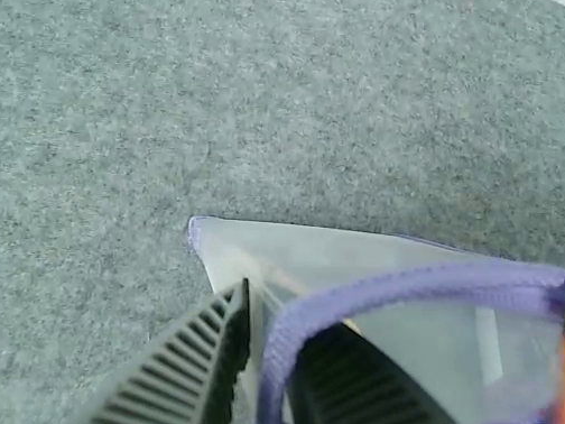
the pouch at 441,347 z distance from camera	30.7 cm
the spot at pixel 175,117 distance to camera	31.8 cm
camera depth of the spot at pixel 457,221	33.7 cm
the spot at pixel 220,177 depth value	31.2 cm
